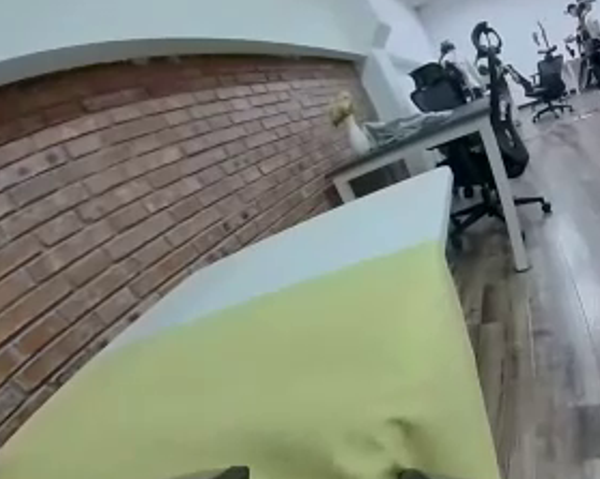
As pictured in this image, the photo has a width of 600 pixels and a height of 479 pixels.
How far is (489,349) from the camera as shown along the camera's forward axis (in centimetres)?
103.5

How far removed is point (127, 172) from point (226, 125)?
51.1 centimetres

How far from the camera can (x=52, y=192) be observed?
74.7 cm

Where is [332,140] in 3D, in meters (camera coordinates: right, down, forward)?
(0.188, -0.602, 1.988)

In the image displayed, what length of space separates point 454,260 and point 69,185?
1.846m

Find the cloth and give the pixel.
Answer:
[280, 379]

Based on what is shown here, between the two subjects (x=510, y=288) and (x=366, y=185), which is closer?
(x=510, y=288)

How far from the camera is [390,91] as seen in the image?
273.7 cm

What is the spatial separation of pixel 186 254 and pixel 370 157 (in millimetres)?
975

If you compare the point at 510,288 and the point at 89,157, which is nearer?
the point at 89,157

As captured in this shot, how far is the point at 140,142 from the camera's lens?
992 millimetres

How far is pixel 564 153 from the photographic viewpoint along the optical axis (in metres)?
2.631

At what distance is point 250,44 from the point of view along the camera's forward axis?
1417 millimetres

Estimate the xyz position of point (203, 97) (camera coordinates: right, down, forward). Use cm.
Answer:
(-37.7, -56.1, 126.3)

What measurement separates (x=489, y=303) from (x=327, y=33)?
78.19 inches

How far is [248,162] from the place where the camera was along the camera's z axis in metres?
1.350

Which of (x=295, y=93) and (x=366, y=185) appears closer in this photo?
(x=295, y=93)

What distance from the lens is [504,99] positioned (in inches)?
63.27
